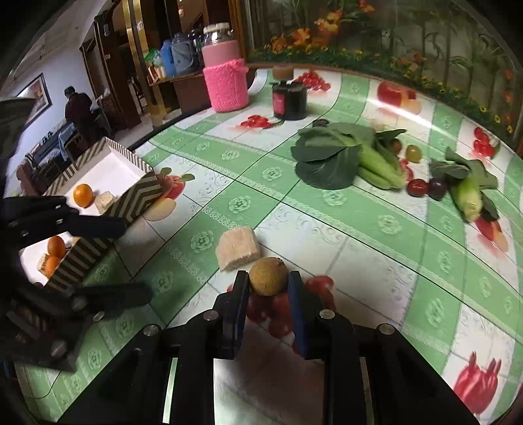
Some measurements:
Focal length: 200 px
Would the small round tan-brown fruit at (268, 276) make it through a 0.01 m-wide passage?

no

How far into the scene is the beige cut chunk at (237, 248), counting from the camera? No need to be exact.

13 cm

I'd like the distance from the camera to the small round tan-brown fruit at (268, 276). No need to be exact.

11 cm

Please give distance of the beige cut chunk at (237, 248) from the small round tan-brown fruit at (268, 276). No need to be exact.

3 cm

